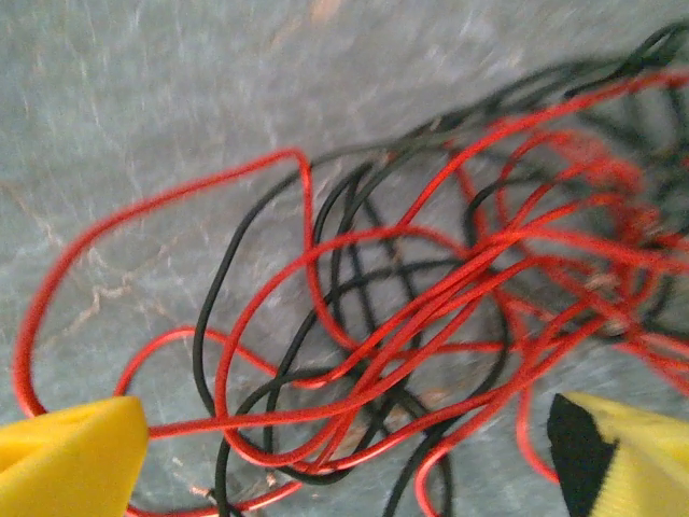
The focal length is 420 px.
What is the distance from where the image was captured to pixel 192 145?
17.0 centimetres

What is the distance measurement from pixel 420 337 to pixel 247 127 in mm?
108

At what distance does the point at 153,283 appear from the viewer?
0.527 feet

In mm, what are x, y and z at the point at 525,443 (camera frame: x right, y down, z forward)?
(67, 66, 150)

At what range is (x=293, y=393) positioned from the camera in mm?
154

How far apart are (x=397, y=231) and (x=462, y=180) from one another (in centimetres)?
3.4

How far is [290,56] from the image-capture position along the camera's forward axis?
0.583 feet

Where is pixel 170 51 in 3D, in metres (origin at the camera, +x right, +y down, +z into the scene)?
(-0.071, -0.088, 0.178)

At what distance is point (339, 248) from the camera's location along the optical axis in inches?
6.32

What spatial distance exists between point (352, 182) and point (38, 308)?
0.13 metres

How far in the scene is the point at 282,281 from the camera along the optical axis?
161mm

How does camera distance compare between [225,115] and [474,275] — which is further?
[225,115]

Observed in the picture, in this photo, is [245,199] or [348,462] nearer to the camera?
[348,462]

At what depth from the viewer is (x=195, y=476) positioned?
0.15m

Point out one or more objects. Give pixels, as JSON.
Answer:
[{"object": "cables", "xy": [431, 312]}]

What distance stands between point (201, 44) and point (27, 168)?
87mm

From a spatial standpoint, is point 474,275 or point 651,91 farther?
point 651,91

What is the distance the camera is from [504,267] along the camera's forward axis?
6.38 inches
